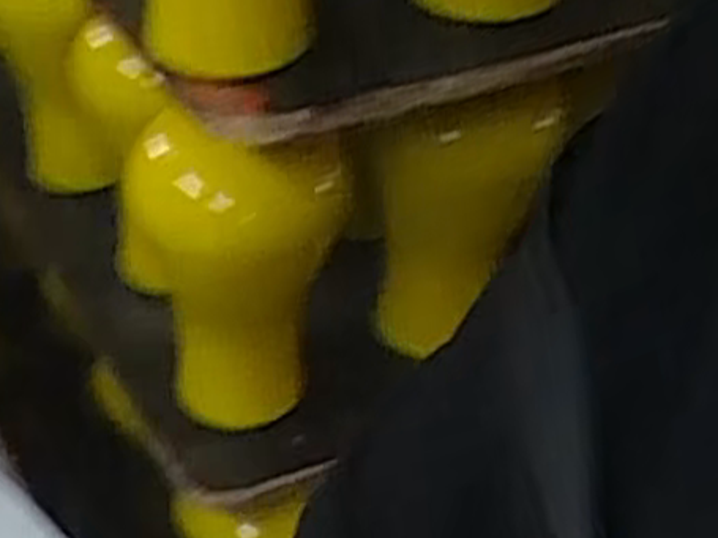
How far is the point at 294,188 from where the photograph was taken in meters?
0.559

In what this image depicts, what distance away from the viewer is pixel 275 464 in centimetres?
65.9

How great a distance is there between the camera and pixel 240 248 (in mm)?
570

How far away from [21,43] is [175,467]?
0.355m

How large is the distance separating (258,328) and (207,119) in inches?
6.98

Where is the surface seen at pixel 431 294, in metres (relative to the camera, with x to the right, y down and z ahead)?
(0.038, 0.014, 0.673)

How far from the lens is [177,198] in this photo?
55.6cm

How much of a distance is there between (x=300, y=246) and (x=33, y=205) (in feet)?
0.919

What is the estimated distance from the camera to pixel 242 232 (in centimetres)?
56.4

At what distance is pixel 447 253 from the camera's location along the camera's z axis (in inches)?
25.79

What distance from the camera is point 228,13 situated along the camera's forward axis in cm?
72.5

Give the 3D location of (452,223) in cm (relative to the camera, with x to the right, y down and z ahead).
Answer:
(4.7, -2.3, 64.1)

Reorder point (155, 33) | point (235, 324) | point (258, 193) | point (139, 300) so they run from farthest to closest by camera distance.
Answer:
point (139, 300)
point (155, 33)
point (235, 324)
point (258, 193)

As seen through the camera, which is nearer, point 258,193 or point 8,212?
point 258,193

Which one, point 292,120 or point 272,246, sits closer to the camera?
point 292,120

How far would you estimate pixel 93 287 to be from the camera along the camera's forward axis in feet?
2.431

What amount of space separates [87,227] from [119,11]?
0.787 ft

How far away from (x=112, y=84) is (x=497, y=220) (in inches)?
8.38

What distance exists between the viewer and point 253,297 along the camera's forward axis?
60.1 cm

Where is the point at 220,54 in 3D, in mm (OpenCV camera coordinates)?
(-86, -133, 769)

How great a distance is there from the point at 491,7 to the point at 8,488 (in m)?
0.309

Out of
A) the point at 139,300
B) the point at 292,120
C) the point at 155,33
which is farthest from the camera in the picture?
the point at 139,300

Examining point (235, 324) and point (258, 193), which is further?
point (235, 324)
